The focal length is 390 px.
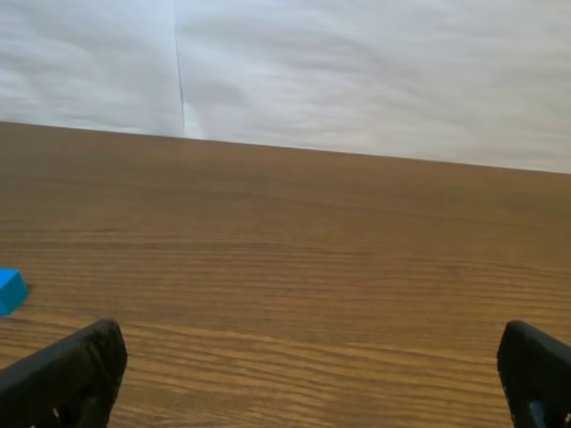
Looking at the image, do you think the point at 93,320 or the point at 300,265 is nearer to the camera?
the point at 93,320

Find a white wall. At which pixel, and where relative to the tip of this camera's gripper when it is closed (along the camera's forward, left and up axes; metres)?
(407,71), offset (0.445, -0.167, 0.233)

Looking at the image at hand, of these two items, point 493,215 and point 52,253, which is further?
point 493,215

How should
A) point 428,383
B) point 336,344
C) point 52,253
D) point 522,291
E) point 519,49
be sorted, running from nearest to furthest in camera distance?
point 428,383, point 336,344, point 522,291, point 52,253, point 519,49

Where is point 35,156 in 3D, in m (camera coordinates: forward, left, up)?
(0.568, 0.351, 0.081)

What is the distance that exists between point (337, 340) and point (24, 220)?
14.16 inches

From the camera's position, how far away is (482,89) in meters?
0.541

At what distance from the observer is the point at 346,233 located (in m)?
0.436

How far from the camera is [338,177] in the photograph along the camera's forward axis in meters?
0.550

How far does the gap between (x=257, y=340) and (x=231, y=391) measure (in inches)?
1.86

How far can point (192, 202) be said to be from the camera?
480 mm

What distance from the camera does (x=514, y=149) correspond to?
58.1 centimetres

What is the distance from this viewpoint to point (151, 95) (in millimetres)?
615

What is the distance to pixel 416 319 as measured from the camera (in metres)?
0.331

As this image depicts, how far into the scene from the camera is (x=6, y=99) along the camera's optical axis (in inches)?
25.64

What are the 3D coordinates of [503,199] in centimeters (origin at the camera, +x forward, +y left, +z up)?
(51.6, -30.0, 2.0)

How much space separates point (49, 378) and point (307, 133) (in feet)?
1.854

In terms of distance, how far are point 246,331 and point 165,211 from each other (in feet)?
0.677
